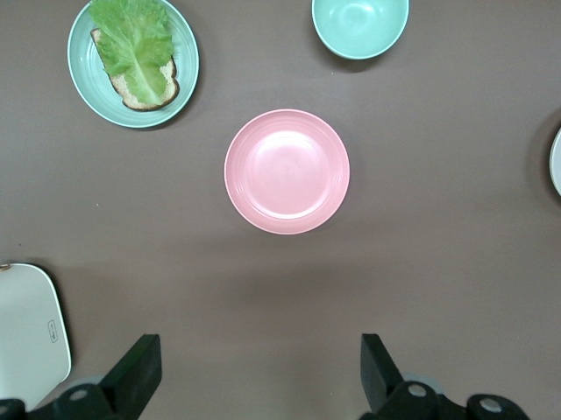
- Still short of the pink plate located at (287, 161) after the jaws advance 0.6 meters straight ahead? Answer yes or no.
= No
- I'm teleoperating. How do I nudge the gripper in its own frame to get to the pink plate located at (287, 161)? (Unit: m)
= right by 0.016 / up by 0.113 / forward by 0.402
